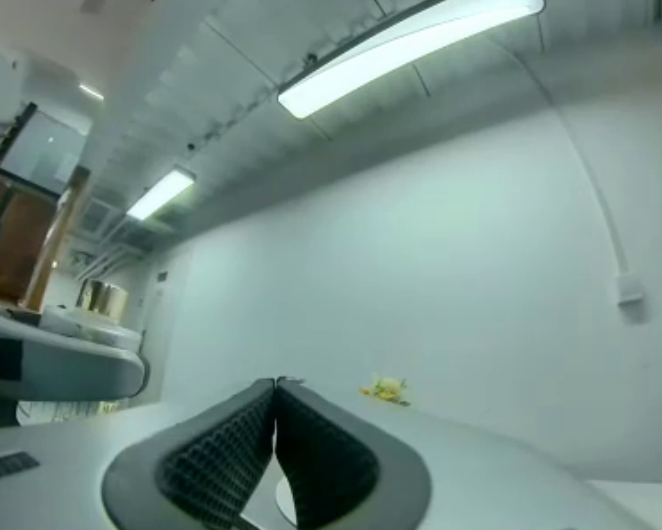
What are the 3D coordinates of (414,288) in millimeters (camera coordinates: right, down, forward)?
(360, 101, 1159)

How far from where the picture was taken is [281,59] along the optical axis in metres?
1.20

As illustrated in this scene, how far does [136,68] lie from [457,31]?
1490 mm

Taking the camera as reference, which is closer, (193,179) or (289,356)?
(289,356)

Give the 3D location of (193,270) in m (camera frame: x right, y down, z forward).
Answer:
(-1.300, 0.069, 2.341)

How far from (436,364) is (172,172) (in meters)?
1.96

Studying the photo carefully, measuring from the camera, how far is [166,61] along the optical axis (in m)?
0.94

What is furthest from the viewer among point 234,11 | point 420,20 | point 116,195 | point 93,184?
point 116,195

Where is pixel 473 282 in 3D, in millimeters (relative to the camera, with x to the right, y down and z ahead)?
(557, 75, 1023)

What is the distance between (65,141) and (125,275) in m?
2.50

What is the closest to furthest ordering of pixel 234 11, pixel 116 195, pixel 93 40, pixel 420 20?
pixel 420 20 → pixel 234 11 → pixel 93 40 → pixel 116 195

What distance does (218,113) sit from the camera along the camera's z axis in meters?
1.52

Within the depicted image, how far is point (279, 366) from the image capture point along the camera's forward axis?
1438mm

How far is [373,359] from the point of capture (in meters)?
1.16

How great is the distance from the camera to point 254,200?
2091 millimetres

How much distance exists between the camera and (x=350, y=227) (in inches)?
57.13

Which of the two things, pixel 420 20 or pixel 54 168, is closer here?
pixel 420 20

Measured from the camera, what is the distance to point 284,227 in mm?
1769

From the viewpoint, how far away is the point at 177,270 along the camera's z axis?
8.414 feet

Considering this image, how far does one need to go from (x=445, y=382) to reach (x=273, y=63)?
5.674 ft

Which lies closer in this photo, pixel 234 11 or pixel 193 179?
pixel 234 11

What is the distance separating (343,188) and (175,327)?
1973 mm

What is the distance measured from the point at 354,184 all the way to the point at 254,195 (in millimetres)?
982
